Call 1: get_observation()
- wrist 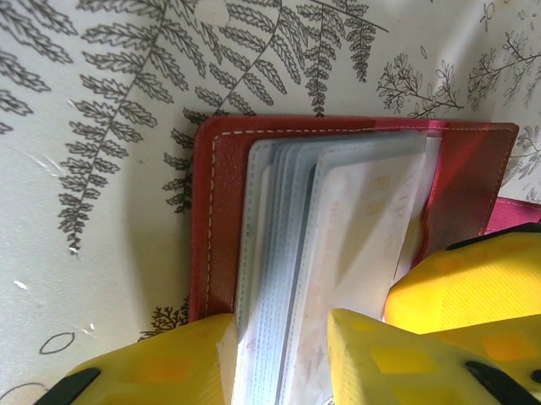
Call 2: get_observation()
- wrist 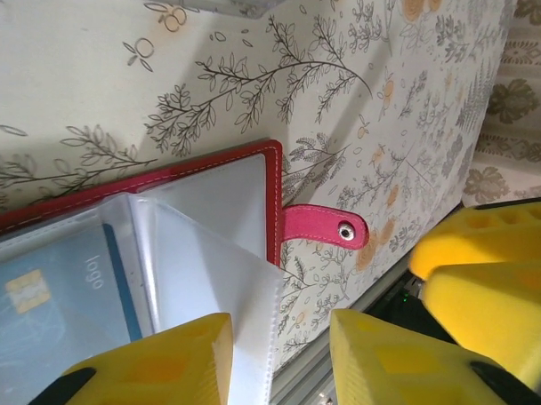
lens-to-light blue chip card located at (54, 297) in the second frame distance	102 millimeters
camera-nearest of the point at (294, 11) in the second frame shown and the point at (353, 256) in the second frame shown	The point at (294, 11) in the second frame shown
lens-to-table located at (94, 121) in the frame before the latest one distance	63 millimeters
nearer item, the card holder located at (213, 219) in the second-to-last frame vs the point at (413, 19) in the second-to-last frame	The card holder located at (213, 219) in the second-to-last frame
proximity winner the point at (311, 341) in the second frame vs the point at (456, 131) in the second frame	The point at (311, 341) in the second frame
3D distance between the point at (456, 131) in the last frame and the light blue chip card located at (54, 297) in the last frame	443 millimeters
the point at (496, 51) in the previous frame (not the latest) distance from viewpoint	144 millimeters
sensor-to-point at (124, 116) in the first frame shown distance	66 millimeters
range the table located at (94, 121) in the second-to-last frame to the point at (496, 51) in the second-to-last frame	159 millimeters
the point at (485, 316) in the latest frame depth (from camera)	102 millimeters
